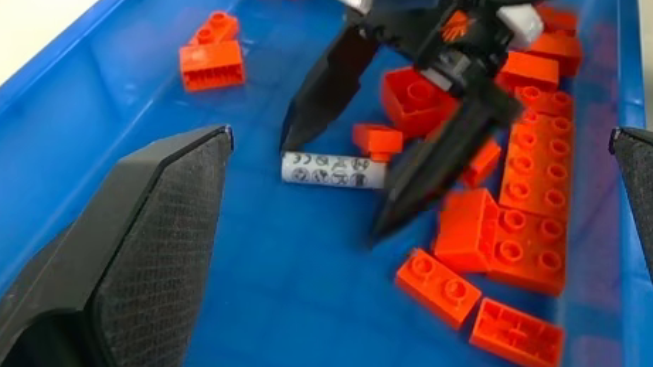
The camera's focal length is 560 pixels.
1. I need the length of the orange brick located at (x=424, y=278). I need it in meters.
about 0.030 meters
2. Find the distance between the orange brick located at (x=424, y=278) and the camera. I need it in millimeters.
about 211 millimeters
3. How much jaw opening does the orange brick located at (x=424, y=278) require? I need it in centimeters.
about 1.6 centimeters
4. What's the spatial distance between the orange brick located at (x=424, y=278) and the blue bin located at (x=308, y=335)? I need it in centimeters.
about 4.8 centimeters
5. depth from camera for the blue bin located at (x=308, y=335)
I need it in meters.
about 0.208 meters
